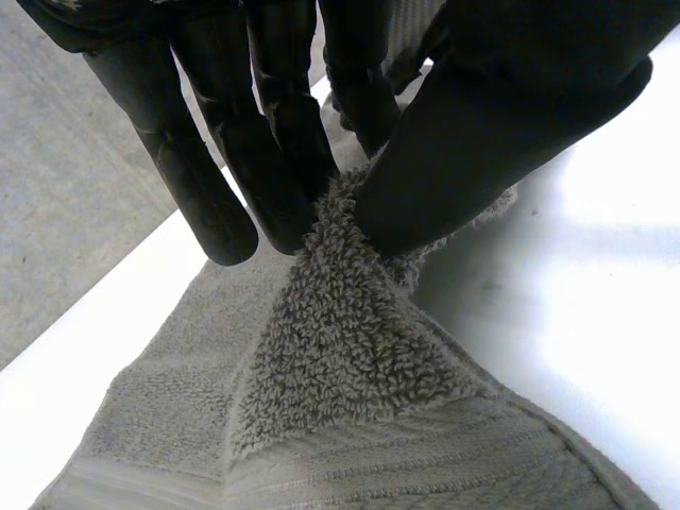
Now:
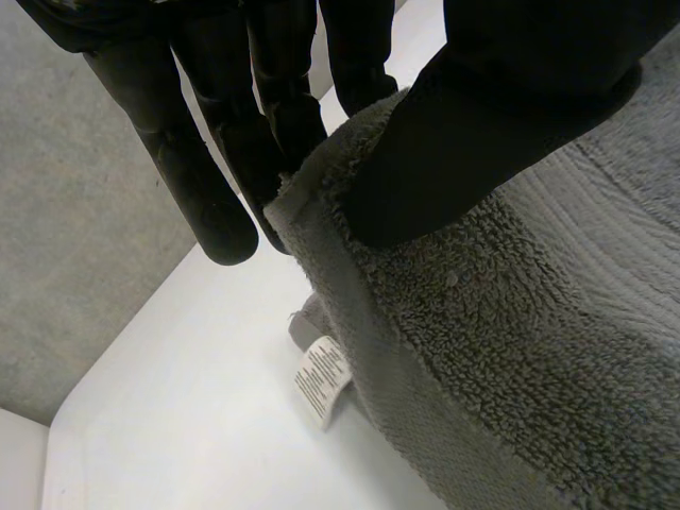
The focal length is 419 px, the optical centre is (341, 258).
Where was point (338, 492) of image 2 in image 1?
out of view
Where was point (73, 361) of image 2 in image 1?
out of view
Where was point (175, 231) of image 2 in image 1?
[40, 304]
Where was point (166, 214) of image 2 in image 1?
[31, 288]
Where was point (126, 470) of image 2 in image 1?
out of view
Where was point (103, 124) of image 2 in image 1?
out of view
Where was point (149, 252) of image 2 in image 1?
[8, 324]
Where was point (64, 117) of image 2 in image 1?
out of view
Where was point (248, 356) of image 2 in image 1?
[35, 444]
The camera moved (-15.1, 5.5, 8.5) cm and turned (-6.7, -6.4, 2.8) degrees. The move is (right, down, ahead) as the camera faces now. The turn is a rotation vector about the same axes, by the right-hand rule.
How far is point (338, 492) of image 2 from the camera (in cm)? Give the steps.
In image 1: out of view, so can't triangulate
Depth: about 20.6 cm
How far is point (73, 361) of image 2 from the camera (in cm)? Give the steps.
In image 1: out of view, so can't triangulate
Depth: about 58.9 cm
